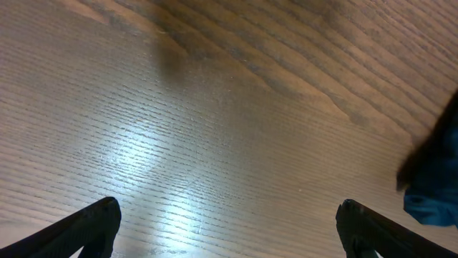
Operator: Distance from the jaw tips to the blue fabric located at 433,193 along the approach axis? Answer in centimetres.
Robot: about 11.9 cm
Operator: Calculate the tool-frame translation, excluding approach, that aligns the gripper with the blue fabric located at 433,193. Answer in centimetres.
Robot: 21.5 cm to the right, then 9.7 cm down
